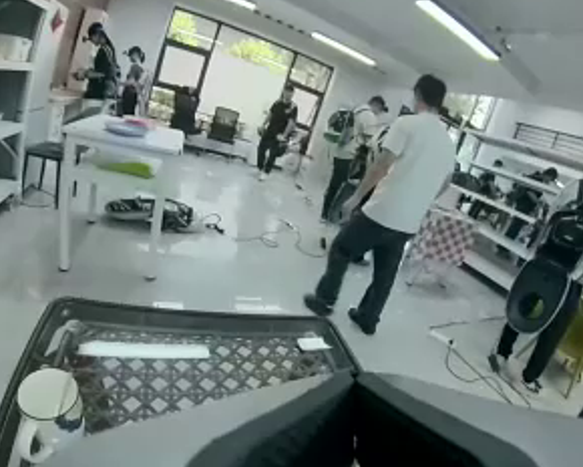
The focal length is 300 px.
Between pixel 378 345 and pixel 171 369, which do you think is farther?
pixel 378 345

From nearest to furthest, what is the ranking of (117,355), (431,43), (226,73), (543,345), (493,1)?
(117,355) → (543,345) → (493,1) → (431,43) → (226,73)

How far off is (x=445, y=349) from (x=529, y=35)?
3.193 meters

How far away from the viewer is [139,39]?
4.611 m

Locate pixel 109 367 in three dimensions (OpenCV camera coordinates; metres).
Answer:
(-0.309, 0.221, 0.466)

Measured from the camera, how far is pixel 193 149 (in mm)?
5688

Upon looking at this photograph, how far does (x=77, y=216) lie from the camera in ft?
7.175

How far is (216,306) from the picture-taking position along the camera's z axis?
175.3 centimetres

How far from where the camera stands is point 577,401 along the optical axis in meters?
1.417

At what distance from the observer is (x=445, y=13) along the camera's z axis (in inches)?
82.84

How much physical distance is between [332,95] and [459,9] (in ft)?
10.363

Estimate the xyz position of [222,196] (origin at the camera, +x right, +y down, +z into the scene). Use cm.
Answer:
(-84.1, -44.3, 367.6)

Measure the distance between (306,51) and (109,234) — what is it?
15.475 feet

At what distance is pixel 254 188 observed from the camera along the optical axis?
4.402 metres

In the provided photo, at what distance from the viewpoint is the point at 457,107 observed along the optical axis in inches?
184.55

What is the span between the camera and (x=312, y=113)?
18.276ft

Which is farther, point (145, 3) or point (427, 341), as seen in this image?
point (145, 3)

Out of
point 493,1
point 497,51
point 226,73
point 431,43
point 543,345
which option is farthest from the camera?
point 226,73

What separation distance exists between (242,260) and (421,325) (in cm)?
146.0

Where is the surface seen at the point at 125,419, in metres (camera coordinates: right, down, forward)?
(-0.250, 0.268, 0.393)

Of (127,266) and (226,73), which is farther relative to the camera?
(226,73)

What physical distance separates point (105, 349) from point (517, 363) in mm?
2500

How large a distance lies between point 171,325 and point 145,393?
0.167 m
